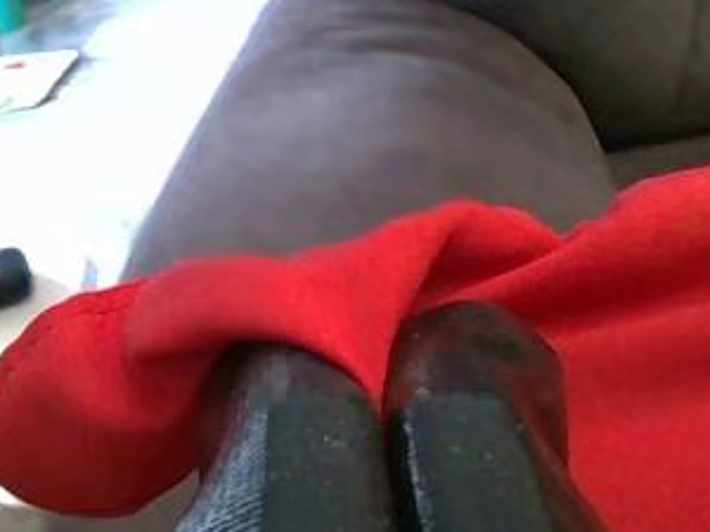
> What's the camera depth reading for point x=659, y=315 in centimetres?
11.9 cm
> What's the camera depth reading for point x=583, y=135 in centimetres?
67.5 cm
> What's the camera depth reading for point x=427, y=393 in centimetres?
7.5 cm
